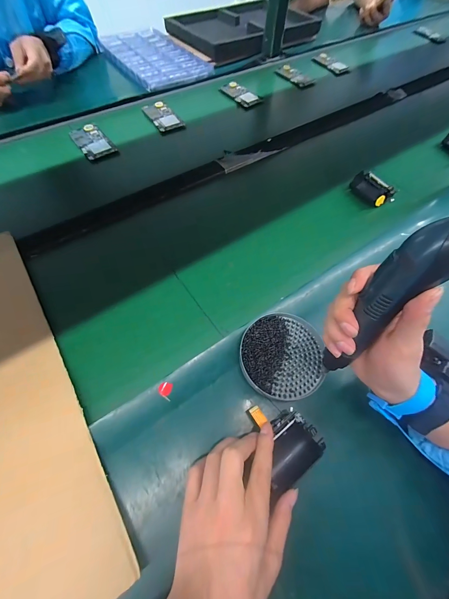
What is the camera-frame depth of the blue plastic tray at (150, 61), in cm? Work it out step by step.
Opposite edges: (100, 38), (213, 74)
Actual size across the view: about 35.7 cm
Size in pixels = sqrt((213 - 100)^2 + (74 - 38)^2) = 119 px
Focal length: about 260 px
Distance = focal length * actual size / size in pixels = 260 * 35.7 / 119 = 78.0 cm
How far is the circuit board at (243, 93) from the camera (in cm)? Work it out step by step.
Opposite edges: (224, 85), (255, 105)
Actual size across the view: about 9.9 cm
Size in pixels = sqrt((255 - 224)^2 + (105 - 85)^2) = 37 px
Distance = focal length * actual size / size in pixels = 260 * 9.9 / 37 = 69.6 cm
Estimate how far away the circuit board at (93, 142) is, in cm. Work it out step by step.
Opposite edges: (69, 134), (118, 152)
Actual size across the view: about 11.5 cm
Size in pixels = sqrt((118 - 69)^2 + (152 - 134)^2) = 52 px
Distance = focal length * actual size / size in pixels = 260 * 11.5 / 52 = 57.5 cm
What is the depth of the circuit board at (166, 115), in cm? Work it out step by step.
Opposite edges: (142, 108), (185, 127)
Actual size across the view: about 11.4 cm
Size in pixels = sqrt((185 - 142)^2 + (127 - 108)^2) = 47 px
Distance = focal length * actual size / size in pixels = 260 * 11.4 / 47 = 63.1 cm
